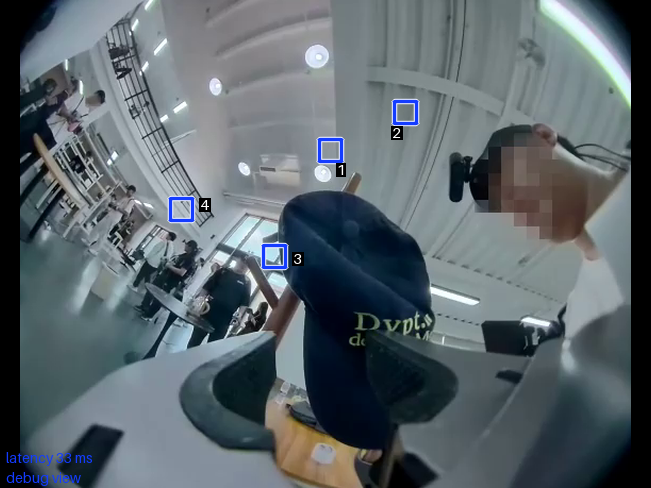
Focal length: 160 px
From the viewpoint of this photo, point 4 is 4.6 meters away.
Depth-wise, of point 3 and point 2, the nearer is point 2.
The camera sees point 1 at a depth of 4.4 meters.
